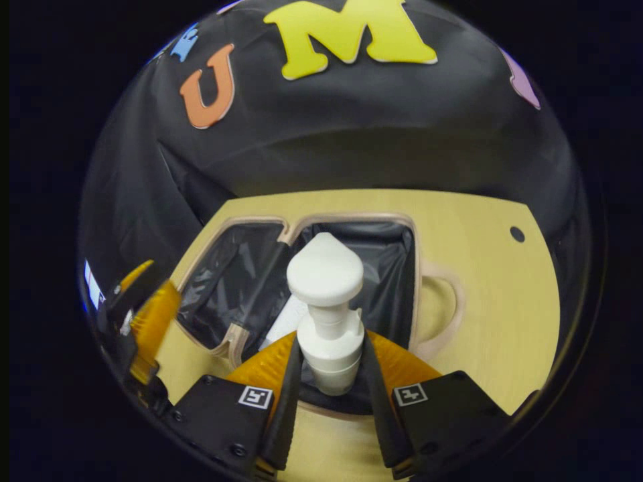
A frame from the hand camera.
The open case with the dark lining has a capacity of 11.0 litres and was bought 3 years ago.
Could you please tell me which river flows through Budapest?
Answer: The Danube
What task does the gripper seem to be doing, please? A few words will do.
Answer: Packing or unpacking an open case
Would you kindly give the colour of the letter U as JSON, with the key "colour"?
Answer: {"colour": "orange"}
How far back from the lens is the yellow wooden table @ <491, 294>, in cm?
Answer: Roughly 28.2 cm
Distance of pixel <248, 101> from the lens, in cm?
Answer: Roughly 50.9 cm
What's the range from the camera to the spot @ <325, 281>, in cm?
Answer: Roughly 8.6 cm
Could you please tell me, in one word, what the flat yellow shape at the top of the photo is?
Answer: Letter
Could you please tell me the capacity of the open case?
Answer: The open case has a capacity of 11.0 litres.
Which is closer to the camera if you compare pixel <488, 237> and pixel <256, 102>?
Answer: Pixel <488, 237>
